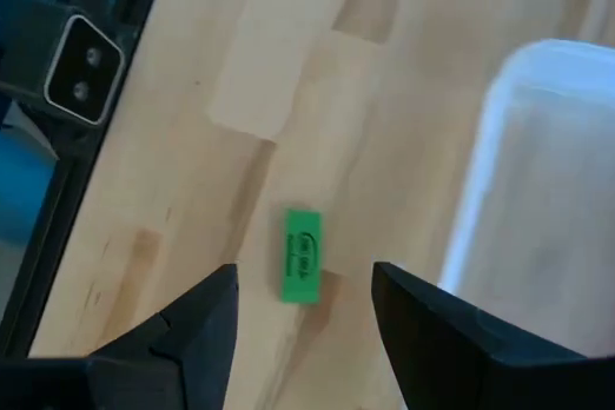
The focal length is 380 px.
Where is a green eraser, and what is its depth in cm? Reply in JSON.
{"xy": [303, 266], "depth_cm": 20.1}
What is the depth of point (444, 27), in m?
0.202
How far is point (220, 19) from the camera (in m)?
0.212
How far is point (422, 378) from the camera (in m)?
0.077
